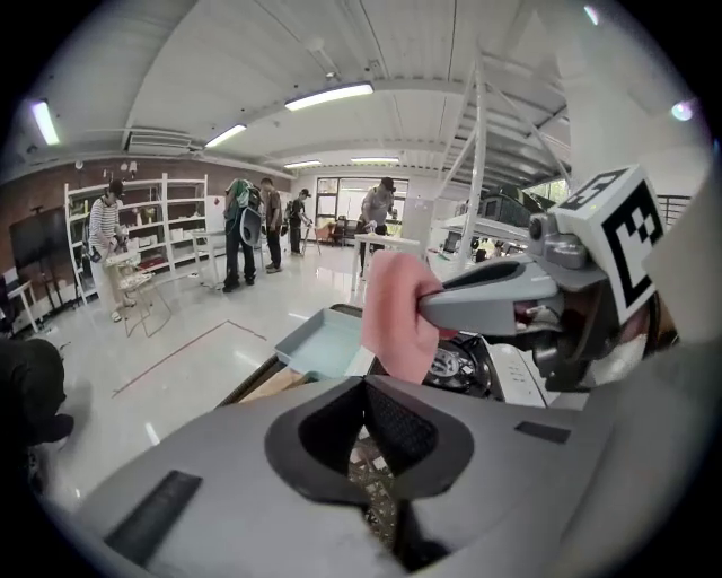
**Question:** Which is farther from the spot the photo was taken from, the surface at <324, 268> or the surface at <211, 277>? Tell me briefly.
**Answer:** The surface at <324, 268> is farther.

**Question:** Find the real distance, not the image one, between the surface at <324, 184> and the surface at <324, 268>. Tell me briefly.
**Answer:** Best guess: 344 centimeters.

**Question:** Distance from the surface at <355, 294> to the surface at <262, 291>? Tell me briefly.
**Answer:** Straight line: 128 centimeters.

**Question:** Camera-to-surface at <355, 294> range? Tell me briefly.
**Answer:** Approximately 233 centimeters.

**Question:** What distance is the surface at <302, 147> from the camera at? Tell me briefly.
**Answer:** About 354 centimeters.

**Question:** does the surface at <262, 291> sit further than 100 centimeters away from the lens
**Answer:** yep

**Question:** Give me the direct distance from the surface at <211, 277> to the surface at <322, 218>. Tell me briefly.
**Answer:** I get 388 centimeters.

